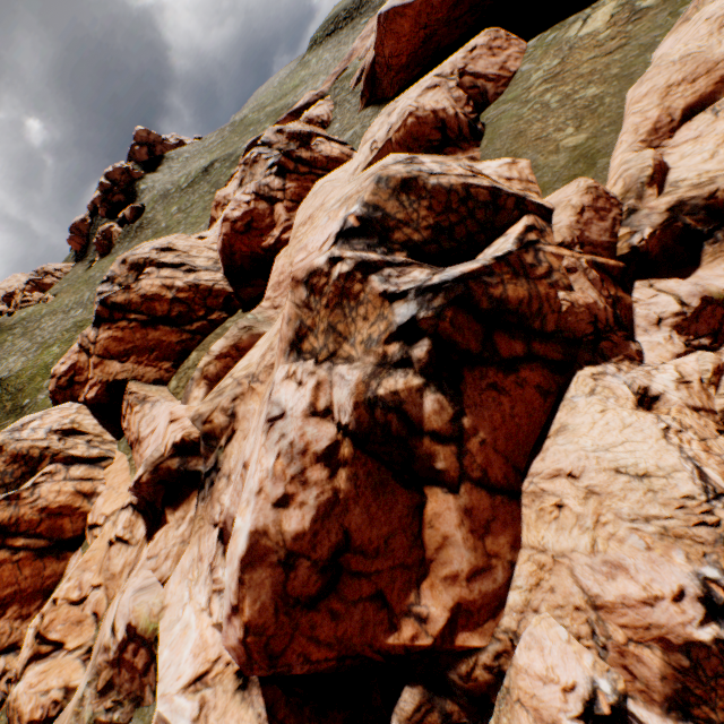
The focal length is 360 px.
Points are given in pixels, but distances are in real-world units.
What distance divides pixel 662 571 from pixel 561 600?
181cm

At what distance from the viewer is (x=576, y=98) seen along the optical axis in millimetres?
18125

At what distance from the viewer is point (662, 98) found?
39.9ft

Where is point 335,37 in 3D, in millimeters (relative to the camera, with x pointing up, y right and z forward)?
(53747, -4409, 60031)

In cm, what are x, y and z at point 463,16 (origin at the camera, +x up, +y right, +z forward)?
(2900, 850, 3038)

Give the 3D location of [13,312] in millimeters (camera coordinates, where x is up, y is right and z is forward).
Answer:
(8216, -58266, 60438)

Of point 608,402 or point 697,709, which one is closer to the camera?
point 697,709

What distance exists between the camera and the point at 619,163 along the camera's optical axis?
12.1 meters

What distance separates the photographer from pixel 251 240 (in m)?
26.9

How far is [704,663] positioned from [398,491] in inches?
202

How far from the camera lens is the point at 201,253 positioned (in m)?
31.2

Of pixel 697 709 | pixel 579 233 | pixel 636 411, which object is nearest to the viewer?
pixel 697 709

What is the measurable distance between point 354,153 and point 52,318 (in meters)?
52.8

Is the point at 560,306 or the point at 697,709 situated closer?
the point at 697,709

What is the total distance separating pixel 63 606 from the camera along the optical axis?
653 inches

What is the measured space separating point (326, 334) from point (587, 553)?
7.26 meters

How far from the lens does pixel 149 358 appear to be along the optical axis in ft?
87.9

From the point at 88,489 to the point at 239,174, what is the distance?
25.7m

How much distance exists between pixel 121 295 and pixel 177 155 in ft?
190

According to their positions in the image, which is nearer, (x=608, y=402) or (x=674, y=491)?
(x=674, y=491)

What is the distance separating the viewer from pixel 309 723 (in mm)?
8625

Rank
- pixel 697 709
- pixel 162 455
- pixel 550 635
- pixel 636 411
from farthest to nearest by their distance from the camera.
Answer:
1. pixel 162 455
2. pixel 636 411
3. pixel 550 635
4. pixel 697 709

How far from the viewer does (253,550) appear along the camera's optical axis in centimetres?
745
